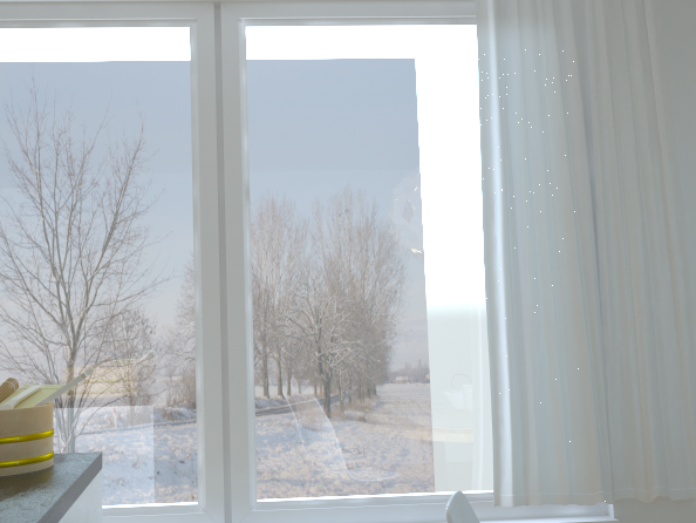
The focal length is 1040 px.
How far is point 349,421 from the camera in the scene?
3.80 meters

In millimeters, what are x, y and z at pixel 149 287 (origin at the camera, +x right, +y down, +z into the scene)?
(-720, 96, 3733)

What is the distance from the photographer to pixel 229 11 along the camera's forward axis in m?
3.81

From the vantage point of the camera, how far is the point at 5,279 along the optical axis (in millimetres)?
3669

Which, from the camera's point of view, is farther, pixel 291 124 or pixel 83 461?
pixel 291 124

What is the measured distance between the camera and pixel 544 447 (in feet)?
12.0

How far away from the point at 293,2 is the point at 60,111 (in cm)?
96

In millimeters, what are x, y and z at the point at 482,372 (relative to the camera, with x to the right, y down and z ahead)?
(489, 403, 3871)

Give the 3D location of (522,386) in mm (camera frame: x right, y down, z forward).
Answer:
(609, 436, 3730)

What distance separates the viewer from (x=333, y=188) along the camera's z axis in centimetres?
384

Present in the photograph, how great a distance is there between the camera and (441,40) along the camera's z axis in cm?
394

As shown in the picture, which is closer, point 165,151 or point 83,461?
point 83,461

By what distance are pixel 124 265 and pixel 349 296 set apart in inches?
32.6

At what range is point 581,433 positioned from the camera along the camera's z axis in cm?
368

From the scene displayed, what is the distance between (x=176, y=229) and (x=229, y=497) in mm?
980

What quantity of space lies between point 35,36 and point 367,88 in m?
1.25

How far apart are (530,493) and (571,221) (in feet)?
3.14

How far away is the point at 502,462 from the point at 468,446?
178mm

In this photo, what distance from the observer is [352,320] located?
12.5ft

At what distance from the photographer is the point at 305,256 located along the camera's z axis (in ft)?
12.5
